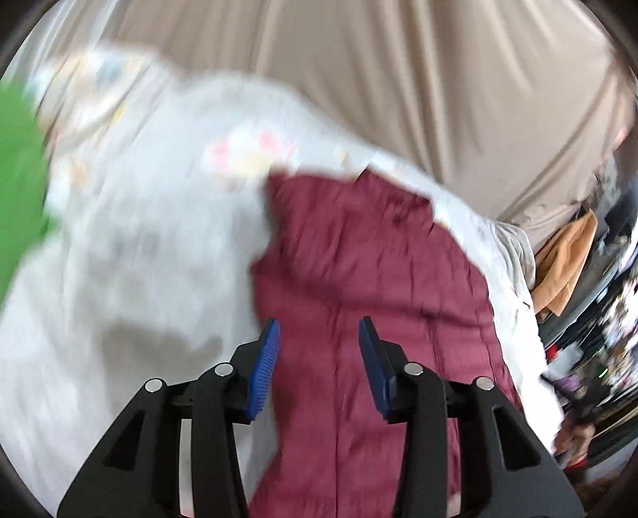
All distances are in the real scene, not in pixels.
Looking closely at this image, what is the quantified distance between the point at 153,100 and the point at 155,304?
0.482m

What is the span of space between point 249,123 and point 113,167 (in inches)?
12.17

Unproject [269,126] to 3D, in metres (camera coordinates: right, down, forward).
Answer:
(-0.108, -0.312, 0.502)

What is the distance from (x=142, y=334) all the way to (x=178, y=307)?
4.9 centimetres

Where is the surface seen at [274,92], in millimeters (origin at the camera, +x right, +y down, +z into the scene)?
(-107, -438, 523)

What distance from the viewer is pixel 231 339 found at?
0.765 feet

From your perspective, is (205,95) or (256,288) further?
(205,95)

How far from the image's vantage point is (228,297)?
0.262 metres

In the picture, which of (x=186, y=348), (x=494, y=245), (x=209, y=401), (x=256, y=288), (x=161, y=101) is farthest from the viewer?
(x=494, y=245)

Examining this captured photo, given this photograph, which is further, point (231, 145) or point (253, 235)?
point (231, 145)

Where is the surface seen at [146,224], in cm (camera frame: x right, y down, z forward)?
(-21.7, -4.9, 26.1)

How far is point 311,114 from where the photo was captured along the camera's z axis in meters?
0.571

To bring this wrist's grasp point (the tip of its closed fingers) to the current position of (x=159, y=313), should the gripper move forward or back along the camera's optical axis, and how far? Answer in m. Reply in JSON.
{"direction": "forward", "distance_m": 0.080}

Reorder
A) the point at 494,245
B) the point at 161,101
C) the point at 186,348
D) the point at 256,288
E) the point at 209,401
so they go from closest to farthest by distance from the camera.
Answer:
the point at 209,401 → the point at 186,348 → the point at 256,288 → the point at 161,101 → the point at 494,245

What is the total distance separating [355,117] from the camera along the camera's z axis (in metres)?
0.568

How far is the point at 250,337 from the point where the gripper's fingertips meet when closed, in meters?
0.140

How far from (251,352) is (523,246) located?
107.1 centimetres

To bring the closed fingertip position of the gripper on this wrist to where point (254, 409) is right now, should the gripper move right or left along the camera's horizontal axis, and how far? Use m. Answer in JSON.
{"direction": "left", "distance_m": 0.020}

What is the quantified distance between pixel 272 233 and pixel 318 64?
0.452m

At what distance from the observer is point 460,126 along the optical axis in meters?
0.527

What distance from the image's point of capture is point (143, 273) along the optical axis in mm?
224

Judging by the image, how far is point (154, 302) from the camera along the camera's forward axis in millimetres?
213

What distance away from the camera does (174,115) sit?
39.1 cm

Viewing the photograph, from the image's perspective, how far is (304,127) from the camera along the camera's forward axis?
55.4 centimetres

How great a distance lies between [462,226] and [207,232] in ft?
2.471

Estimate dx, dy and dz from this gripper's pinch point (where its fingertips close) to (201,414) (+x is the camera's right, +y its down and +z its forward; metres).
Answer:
(-0.033, 0.009, -0.075)
